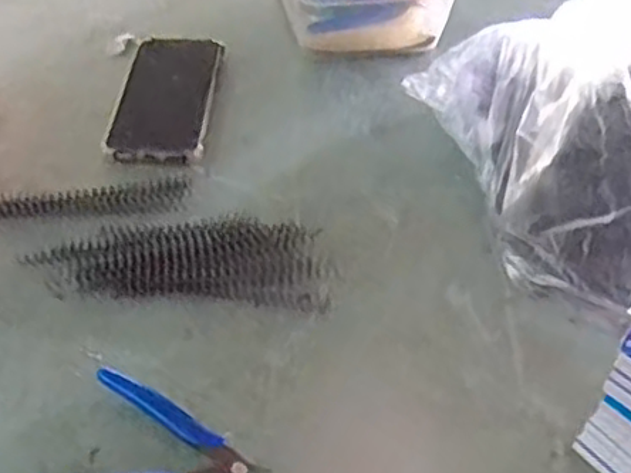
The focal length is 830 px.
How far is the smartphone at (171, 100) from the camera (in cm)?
72.1
